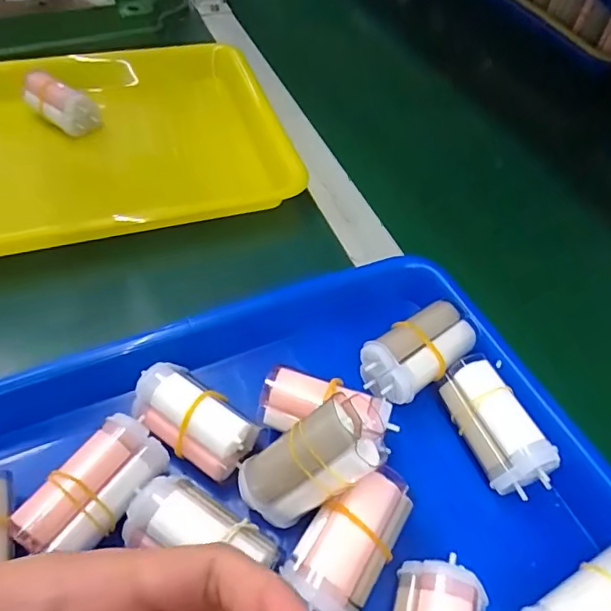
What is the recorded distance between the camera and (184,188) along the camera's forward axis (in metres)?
0.67

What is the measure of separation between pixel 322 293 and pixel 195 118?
1.176 ft

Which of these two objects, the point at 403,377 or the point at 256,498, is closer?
the point at 256,498

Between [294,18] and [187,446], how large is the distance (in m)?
1.19

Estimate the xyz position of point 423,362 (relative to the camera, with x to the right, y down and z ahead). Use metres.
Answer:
(0.065, 0.031, 0.277)

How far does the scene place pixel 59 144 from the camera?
0.56m

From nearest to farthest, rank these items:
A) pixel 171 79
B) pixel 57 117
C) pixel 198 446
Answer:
pixel 198 446, pixel 57 117, pixel 171 79

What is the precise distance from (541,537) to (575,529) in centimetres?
1.7

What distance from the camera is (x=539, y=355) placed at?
746mm

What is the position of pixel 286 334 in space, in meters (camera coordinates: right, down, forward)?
(-0.012, 0.018, 0.314)

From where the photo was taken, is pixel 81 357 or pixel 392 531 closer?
pixel 392 531

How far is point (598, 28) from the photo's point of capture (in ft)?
1.85

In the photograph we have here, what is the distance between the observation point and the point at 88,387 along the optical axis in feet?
0.91

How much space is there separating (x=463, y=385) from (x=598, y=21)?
516 mm

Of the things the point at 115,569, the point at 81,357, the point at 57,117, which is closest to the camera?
the point at 115,569

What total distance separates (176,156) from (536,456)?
1.755ft

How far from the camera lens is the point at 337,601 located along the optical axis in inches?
7.97

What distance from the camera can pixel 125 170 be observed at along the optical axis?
63.6cm

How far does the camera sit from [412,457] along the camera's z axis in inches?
10.74

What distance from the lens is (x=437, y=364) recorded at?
0.28 metres

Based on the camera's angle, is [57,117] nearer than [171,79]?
Yes

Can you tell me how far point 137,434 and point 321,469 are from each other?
0.09m

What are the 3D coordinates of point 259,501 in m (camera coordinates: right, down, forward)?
(-0.021, 0.090, 0.233)
